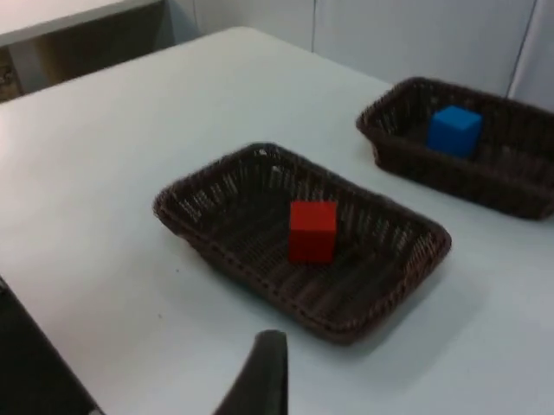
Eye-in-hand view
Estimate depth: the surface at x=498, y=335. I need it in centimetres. 51.8 centimetres.
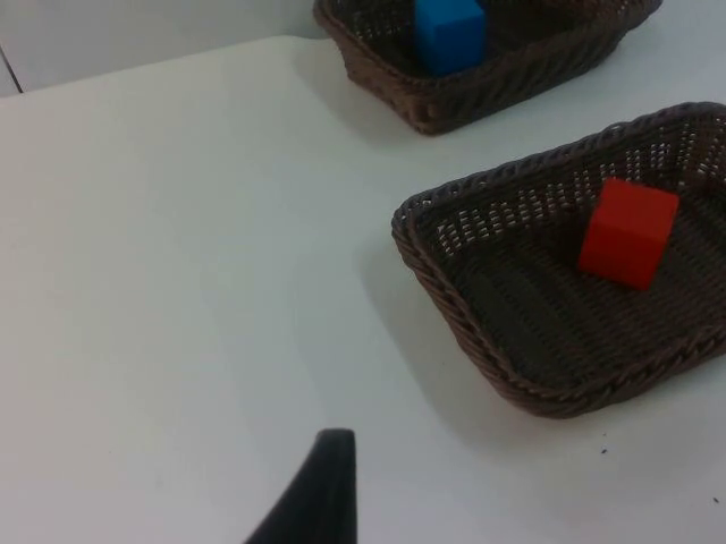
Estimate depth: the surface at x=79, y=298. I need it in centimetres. 52.0 centimetres.
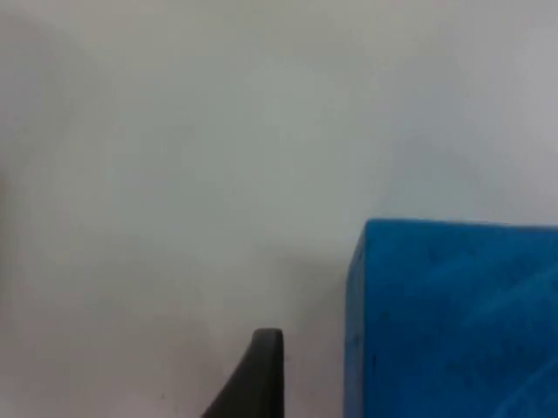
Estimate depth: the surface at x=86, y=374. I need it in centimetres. 15.4 centimetres.
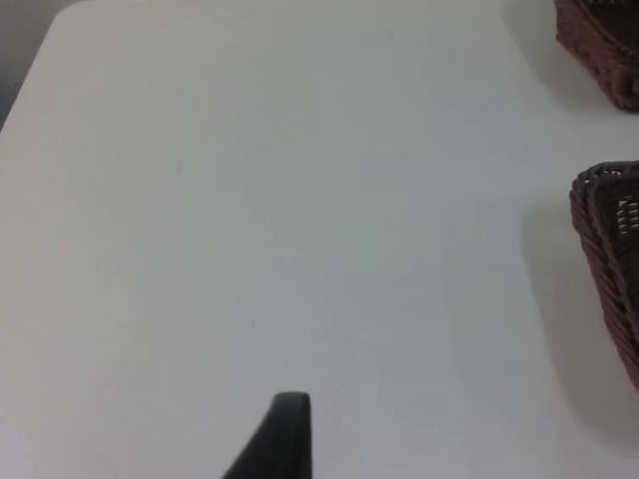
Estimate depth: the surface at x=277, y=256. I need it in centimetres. 51.0 centimetres.
